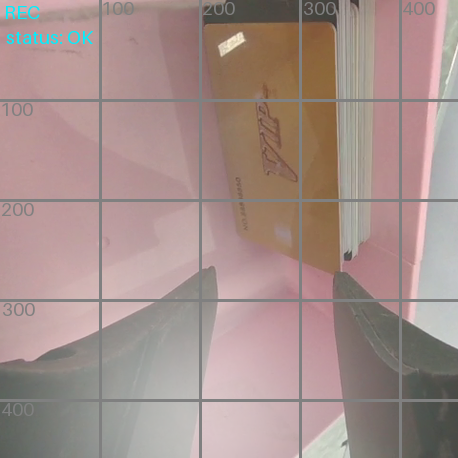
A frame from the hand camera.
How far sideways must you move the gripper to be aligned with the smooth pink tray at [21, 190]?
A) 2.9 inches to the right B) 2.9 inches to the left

B

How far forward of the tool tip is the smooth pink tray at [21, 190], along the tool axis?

0.2 inches

